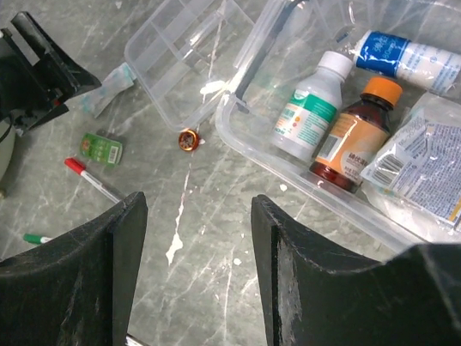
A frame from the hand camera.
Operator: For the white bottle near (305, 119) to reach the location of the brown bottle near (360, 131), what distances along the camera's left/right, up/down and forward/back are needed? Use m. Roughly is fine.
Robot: right 0.04, down 0.01, back 0.02
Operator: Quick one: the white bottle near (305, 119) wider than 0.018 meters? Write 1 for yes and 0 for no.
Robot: 1
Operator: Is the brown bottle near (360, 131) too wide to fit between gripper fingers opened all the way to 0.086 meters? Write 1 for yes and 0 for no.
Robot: 0
